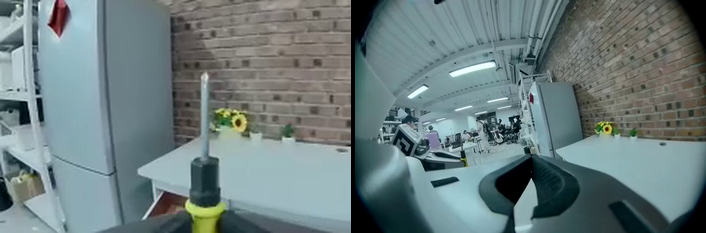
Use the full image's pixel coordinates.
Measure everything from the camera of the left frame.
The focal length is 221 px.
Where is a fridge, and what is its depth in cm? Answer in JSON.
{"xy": [106, 99], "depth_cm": 85.8}
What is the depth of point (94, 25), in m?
0.774
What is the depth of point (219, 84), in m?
1.233
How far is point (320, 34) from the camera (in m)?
0.957
